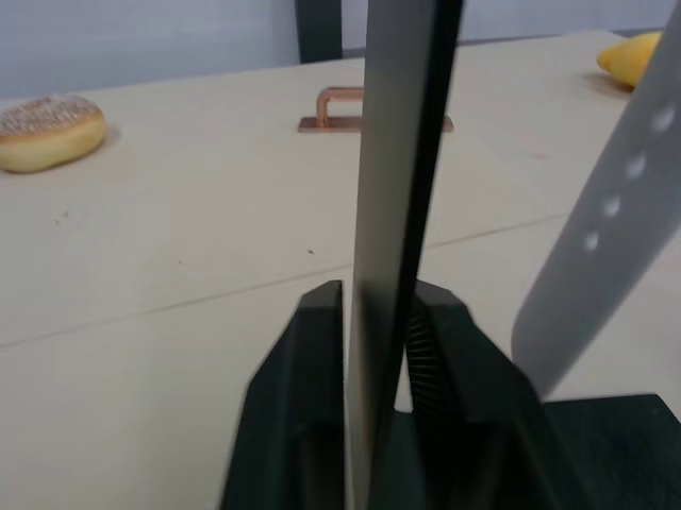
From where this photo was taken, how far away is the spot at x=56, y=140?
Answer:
33.2 cm
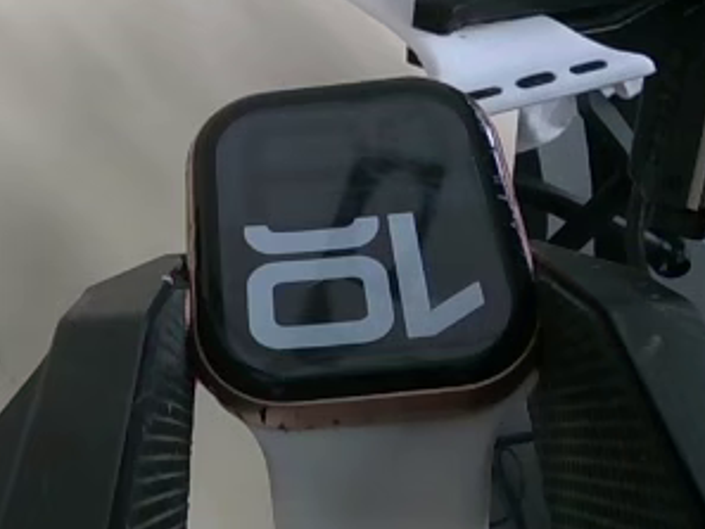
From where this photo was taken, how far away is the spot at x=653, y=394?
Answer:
6.9 cm
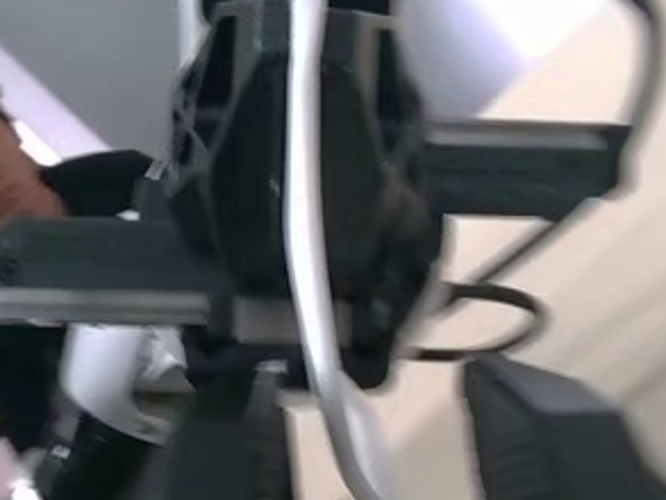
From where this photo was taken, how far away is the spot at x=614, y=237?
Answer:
40.8 cm
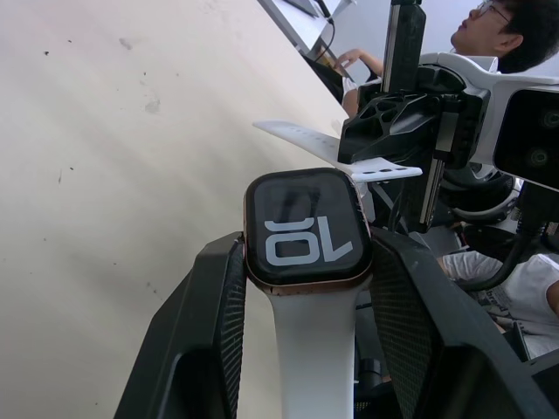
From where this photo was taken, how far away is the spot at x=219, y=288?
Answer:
6.8 cm
